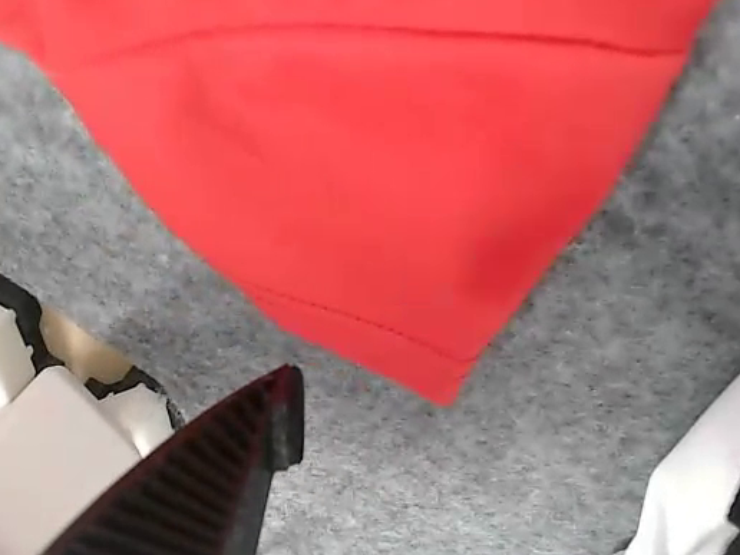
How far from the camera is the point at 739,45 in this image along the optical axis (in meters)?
0.123

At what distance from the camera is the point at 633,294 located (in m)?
0.155

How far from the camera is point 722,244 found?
14.4 centimetres

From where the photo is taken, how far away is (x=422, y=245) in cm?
15.7

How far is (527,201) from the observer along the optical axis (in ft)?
0.476

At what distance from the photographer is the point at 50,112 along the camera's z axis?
16.4 cm

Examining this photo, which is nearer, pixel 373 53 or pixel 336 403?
pixel 373 53

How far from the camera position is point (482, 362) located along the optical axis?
0.175 m

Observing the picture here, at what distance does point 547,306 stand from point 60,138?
0.132 metres

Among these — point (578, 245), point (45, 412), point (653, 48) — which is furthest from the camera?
point (45, 412)

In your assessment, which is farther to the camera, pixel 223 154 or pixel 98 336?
pixel 98 336

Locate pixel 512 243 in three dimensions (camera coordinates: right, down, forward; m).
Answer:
(0.033, -0.008, 0.152)

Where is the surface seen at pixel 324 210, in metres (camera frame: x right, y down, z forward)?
(-0.011, -0.017, 0.158)

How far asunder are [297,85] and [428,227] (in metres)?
0.044

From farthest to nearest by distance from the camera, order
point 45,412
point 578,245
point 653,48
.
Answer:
point 45,412, point 578,245, point 653,48

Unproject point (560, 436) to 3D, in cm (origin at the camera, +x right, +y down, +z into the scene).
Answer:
(5.3, 4.5, 18.4)

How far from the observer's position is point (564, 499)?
19.7 centimetres

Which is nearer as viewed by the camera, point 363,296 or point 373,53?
point 373,53

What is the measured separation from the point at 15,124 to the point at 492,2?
0.409 feet

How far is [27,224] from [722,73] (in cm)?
17.8

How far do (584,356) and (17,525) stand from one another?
15.6cm

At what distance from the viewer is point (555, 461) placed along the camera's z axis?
18.9 cm

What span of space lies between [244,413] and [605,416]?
10.7 centimetres
